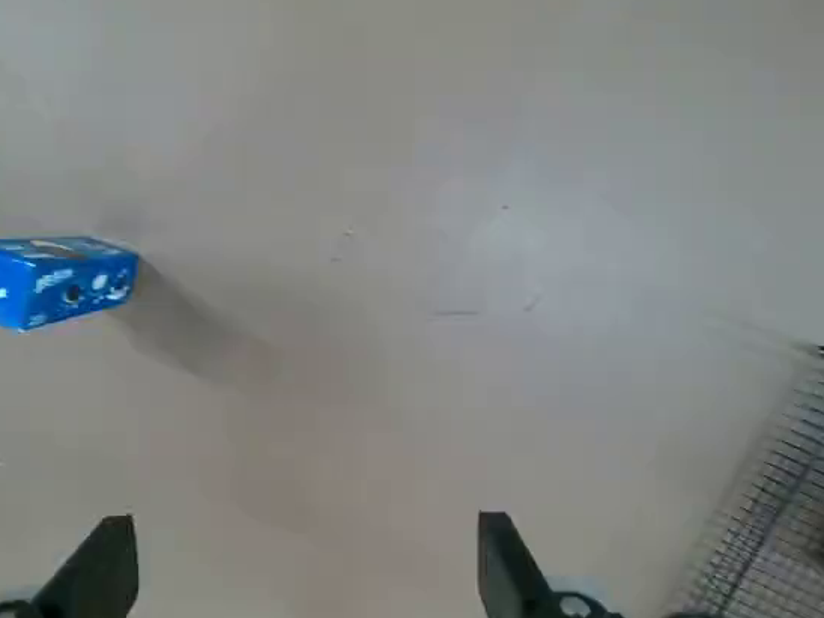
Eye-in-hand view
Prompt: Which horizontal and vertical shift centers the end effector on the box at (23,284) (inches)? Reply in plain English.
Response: The gripper is lined up with the box at (23,284) once it moves 9.0 inches left and 1.7 inches up.

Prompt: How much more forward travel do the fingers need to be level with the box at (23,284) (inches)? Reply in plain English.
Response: Measured along the approach axis, the fingertips are short of the box at (23,284) by 10.8 inches.

